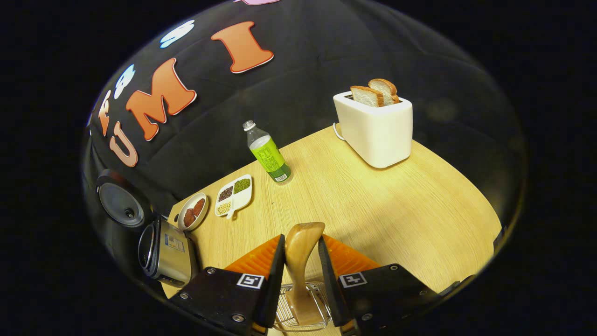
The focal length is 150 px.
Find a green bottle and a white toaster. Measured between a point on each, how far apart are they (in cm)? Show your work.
Green bottle: at (270, 158), depth ≈ 36.5 cm
White toaster: at (378, 128), depth ≈ 22.9 cm
Offset in the image plane ≈ 21.7 cm
Depth offset = 36.5 - 22.9 = 13.6 cm
Total distance = √(offset in the image plane² + depth offset²) = √(21.7² + 13.6²) = 25.6 cm
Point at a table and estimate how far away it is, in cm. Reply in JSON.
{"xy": [396, 210], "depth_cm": 22.5}
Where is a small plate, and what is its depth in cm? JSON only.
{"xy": [192, 212], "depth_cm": 49.1}
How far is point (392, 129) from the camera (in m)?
0.224
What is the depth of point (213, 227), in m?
0.398
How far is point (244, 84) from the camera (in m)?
0.432
